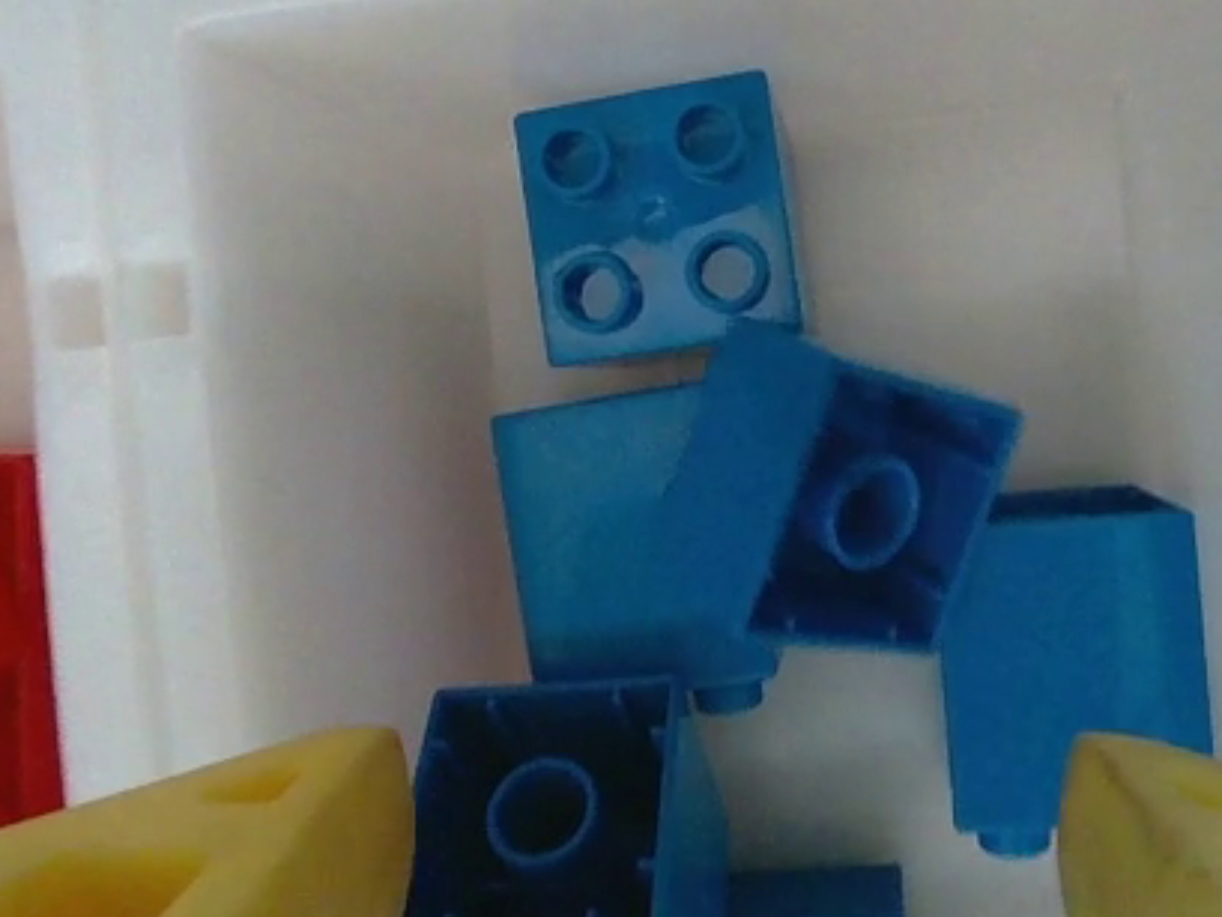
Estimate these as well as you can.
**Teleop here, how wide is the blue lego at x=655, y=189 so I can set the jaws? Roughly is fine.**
0.03 meters

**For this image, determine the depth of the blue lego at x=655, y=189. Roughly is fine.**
0.14 meters

